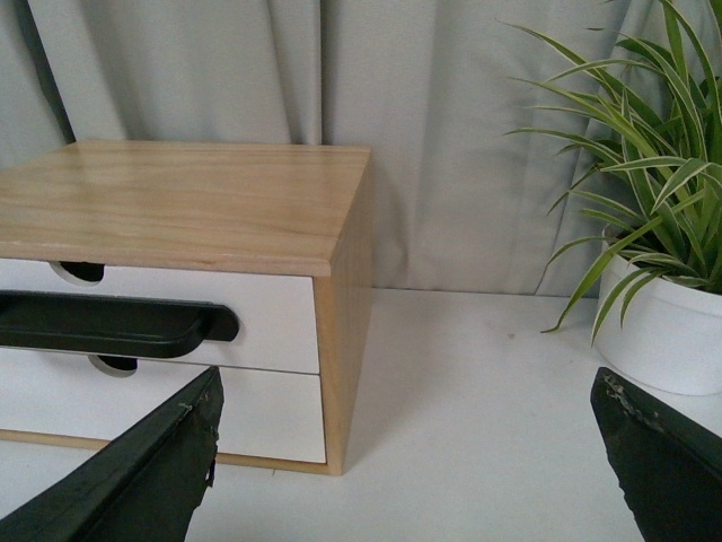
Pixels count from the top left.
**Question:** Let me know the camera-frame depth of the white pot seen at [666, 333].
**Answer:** Looks like 43.5 cm.

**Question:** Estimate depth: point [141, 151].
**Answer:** The depth is 50.0 cm.

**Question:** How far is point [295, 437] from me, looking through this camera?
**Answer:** 36.4 cm from the camera.

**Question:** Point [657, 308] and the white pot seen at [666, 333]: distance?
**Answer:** They're about 3.0 cm apart.

